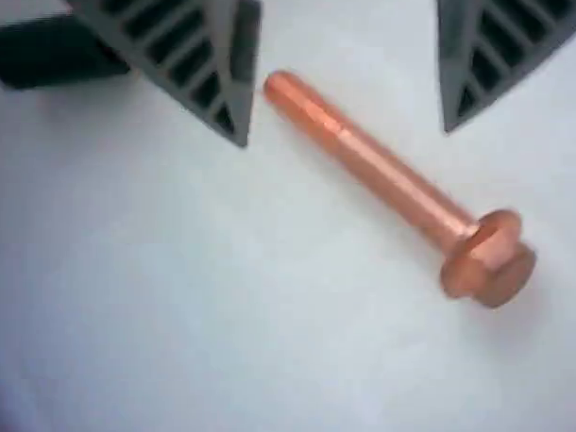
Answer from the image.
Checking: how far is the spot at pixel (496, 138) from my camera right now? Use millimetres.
Maybe 209mm.
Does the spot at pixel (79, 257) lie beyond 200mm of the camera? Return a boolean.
false
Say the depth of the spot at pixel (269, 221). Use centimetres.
Around 18.9cm.
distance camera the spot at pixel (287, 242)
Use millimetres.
Close to 194mm.
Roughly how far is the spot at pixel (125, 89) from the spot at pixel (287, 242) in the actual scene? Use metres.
I get 0.092m.
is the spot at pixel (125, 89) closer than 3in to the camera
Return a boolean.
false
